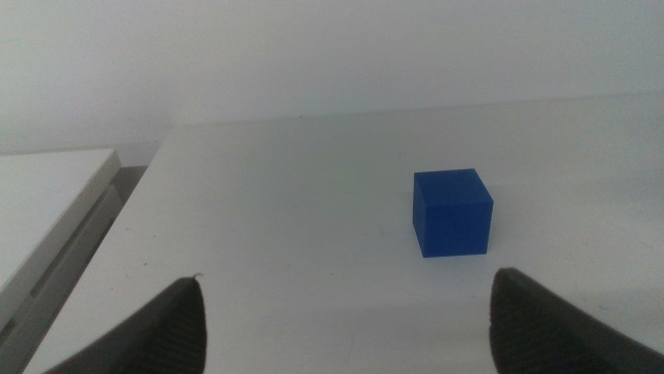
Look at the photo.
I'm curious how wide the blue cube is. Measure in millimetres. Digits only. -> 61
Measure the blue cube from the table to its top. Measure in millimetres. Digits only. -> 49
